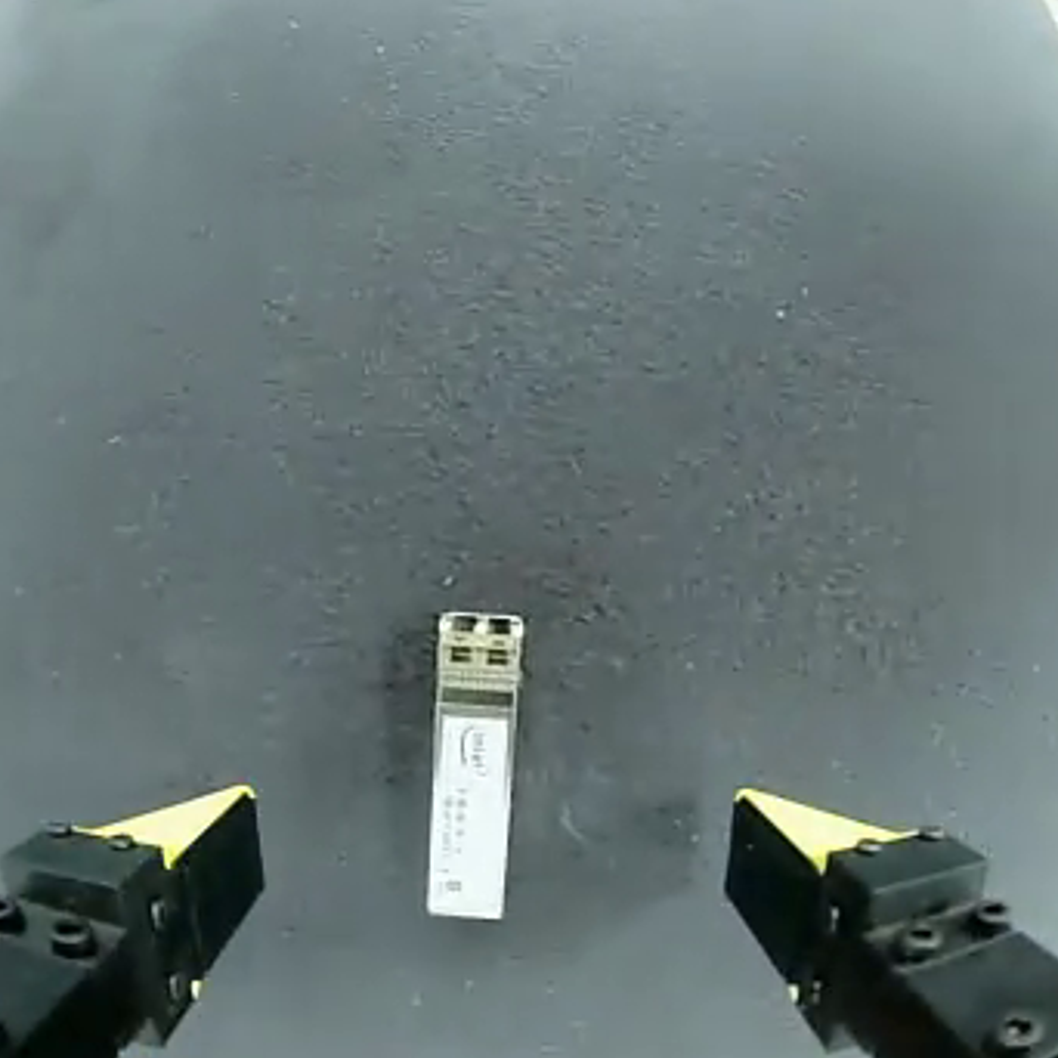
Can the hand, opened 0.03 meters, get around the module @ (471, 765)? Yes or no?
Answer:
Yes.
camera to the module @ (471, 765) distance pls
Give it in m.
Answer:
0.106 meters.
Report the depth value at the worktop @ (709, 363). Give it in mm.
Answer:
117 millimeters.
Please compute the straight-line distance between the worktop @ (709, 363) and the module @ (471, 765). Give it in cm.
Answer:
8.6 centimeters.
